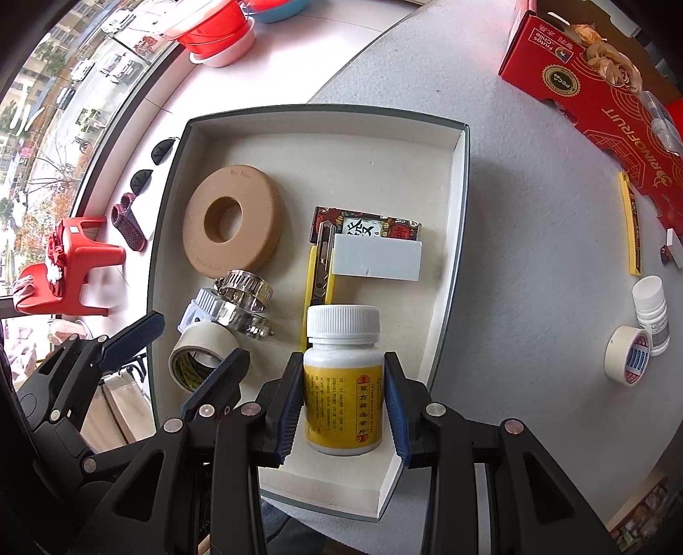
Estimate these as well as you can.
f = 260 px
Q1. If the lens is focused on the bottle near column 342, row 365, should I tell the photographer to turn the focus farther or nearer to sharpen the tape roll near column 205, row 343?
A1. farther

Q2. Loading items starting from the right side of the image, is the bottle near column 342, row 365 loaded before or after the tape roll?
A2. before

Q3. To give the tape roll more sideways clearance from the bottle near column 342, row 365, which way should the tape roll be slid in the image, left or right?
A3. left

Q4. If someone denied that the tape roll is nearer the camera than the bottle near column 342, row 365, would they be right or wrong?
A4. right

